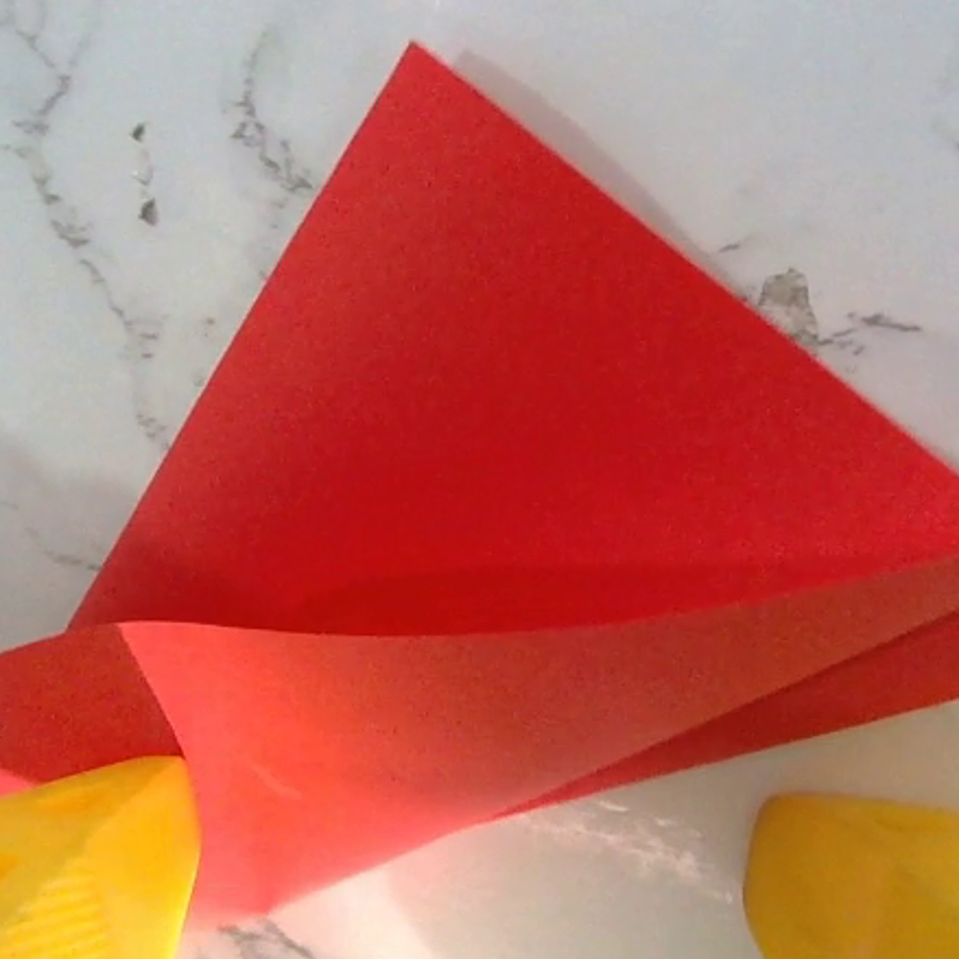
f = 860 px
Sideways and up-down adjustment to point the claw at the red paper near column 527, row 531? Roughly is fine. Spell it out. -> Zero centimetres to the right, three centimetres up.
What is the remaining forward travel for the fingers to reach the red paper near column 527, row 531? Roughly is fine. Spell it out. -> One centimetre.
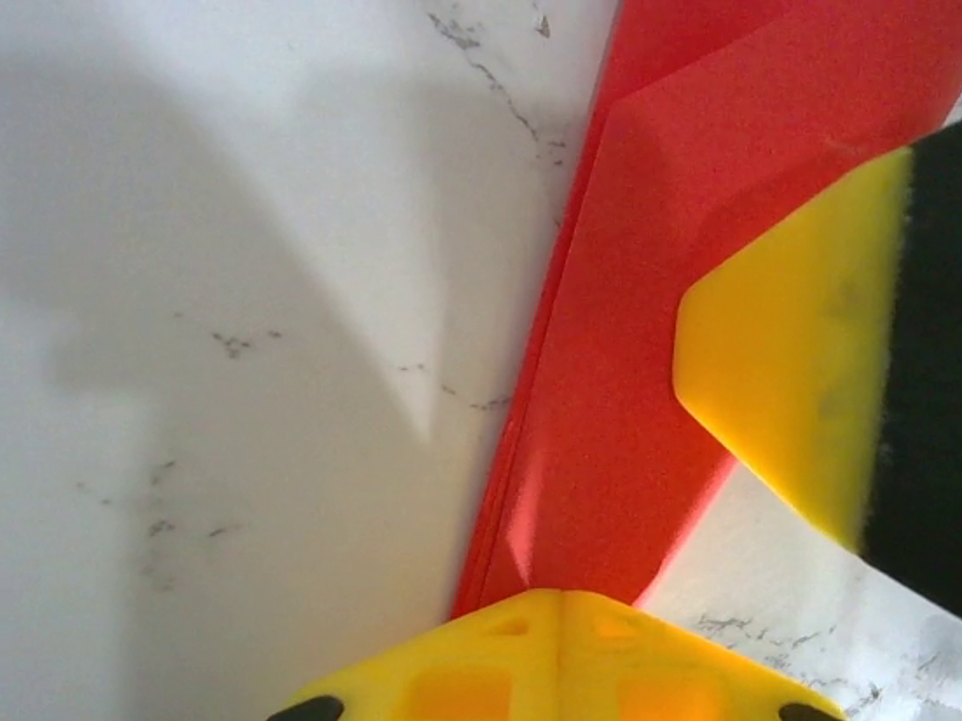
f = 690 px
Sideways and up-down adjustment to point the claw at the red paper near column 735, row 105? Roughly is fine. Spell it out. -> Three centimetres to the right, six centimetres up.
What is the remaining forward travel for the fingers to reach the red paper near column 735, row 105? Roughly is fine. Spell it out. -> Five centimetres.
